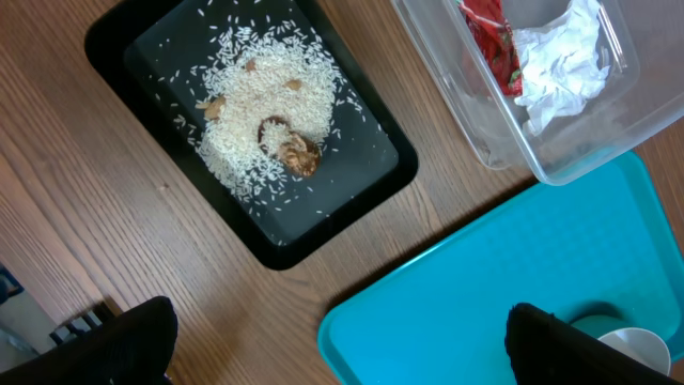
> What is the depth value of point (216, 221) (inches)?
Looks like 14.4 inches.
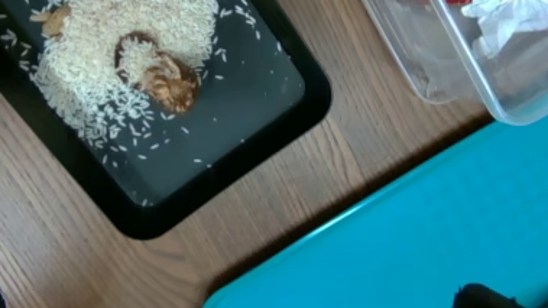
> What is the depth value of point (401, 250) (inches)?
Looks like 16.4 inches.
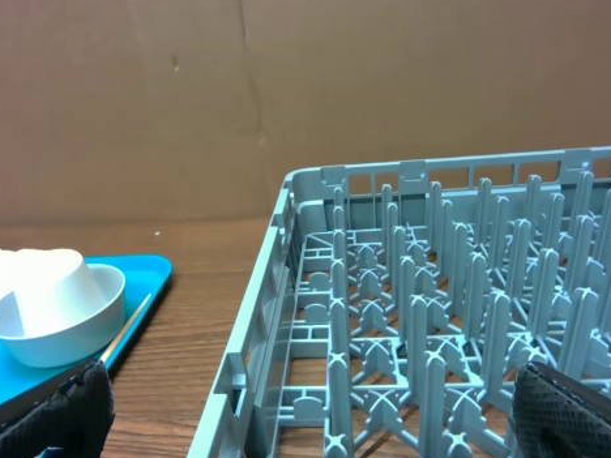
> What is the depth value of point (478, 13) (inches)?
Looks like 19.8 inches.
